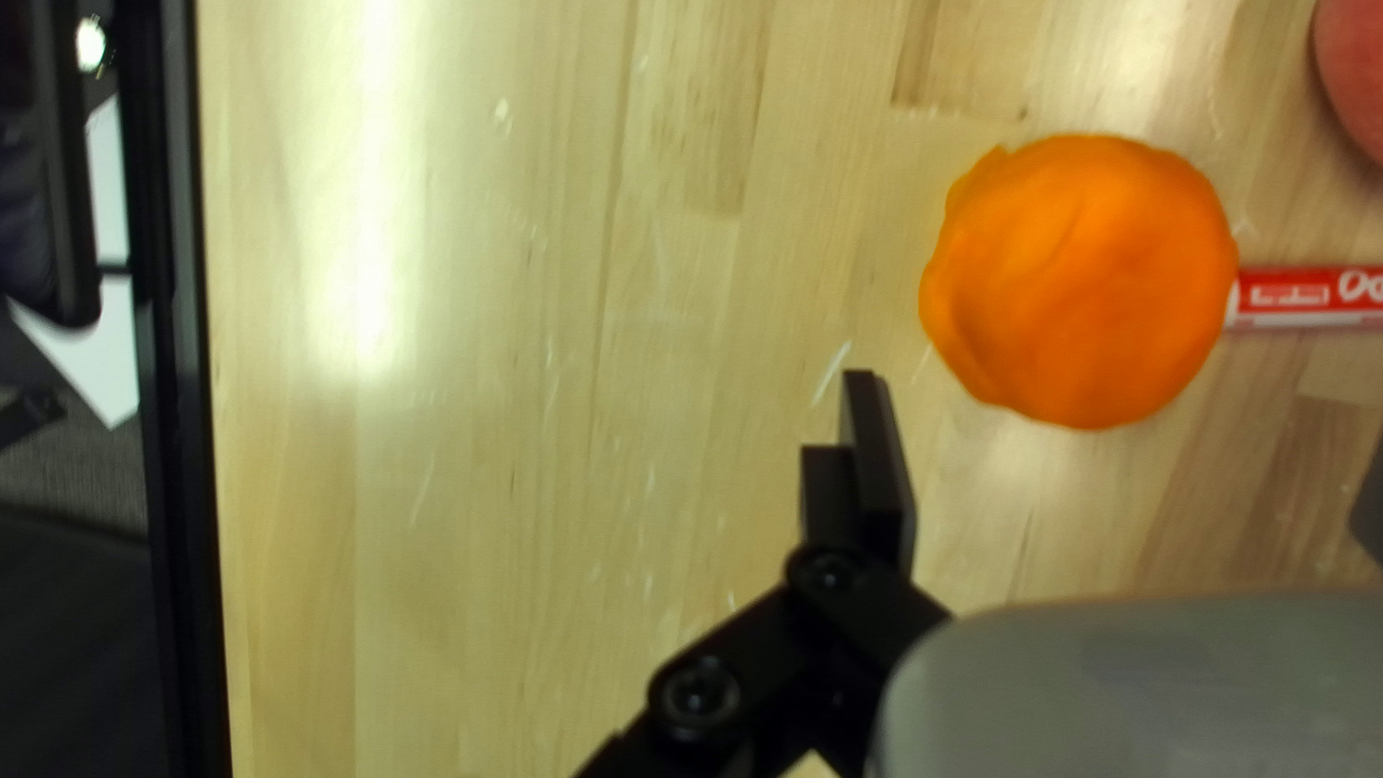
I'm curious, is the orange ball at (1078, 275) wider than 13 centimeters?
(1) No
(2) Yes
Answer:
(1)
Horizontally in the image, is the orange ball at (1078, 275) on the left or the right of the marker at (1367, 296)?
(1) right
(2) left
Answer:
(2)
